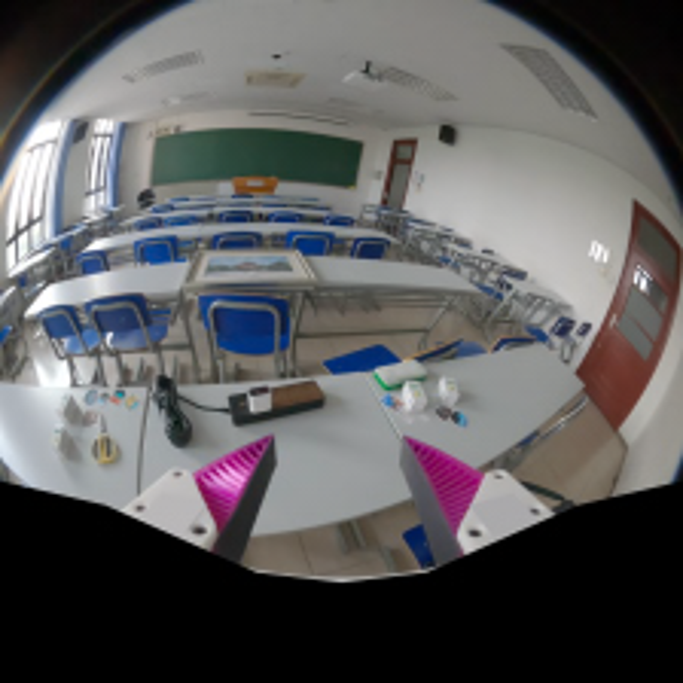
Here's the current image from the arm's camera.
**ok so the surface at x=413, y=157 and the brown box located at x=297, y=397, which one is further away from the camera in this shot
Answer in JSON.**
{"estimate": "surface at x=413, y=157"}

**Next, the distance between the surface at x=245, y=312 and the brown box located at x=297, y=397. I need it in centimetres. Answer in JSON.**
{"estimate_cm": 55.6}

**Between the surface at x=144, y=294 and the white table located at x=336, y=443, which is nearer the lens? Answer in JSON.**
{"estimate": "white table located at x=336, y=443"}

